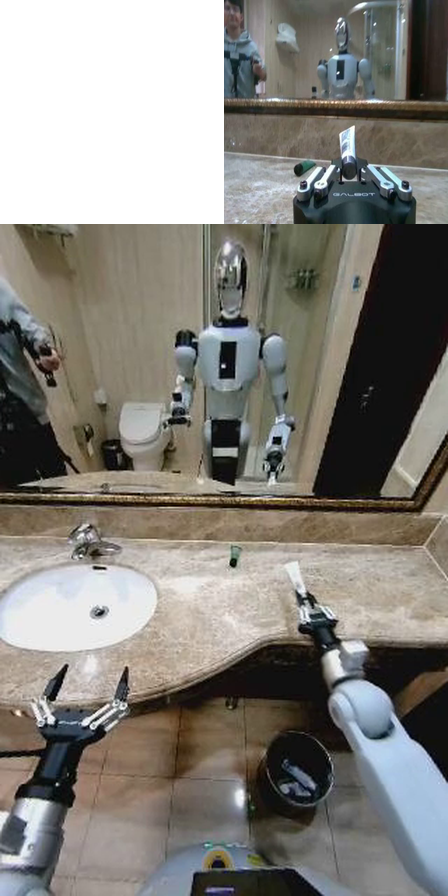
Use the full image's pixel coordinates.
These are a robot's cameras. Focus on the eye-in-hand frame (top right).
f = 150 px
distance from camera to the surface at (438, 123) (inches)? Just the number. 20.1
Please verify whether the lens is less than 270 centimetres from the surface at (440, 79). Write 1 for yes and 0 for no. 1
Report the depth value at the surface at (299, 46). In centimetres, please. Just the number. 301.0
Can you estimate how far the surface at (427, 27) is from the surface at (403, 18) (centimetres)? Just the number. 72.0
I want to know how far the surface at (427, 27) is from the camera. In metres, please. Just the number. 1.397
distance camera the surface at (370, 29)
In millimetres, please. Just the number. 2261
